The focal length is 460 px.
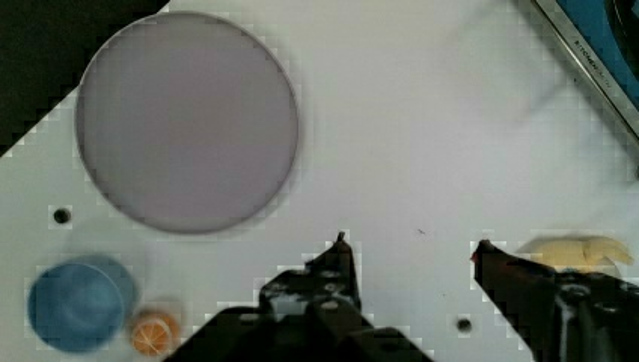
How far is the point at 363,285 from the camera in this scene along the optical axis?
527mm

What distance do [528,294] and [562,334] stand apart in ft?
0.068

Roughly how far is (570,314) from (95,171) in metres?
0.510

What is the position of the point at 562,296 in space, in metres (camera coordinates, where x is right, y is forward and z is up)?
(0.062, 0.123, -0.032)

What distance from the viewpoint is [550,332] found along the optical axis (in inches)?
5.05

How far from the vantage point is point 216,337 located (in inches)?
3.81

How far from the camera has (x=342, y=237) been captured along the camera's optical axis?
1.730 feet

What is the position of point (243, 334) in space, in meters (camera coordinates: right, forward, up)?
(-0.017, 0.097, -0.033)

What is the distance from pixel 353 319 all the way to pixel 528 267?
0.071 m

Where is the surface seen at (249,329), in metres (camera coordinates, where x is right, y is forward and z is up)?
(-0.016, 0.099, -0.033)

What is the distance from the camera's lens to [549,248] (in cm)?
52.5

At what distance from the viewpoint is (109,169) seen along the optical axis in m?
0.514

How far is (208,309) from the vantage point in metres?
0.526

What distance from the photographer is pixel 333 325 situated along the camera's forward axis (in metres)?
0.101

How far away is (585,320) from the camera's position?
11.4 centimetres
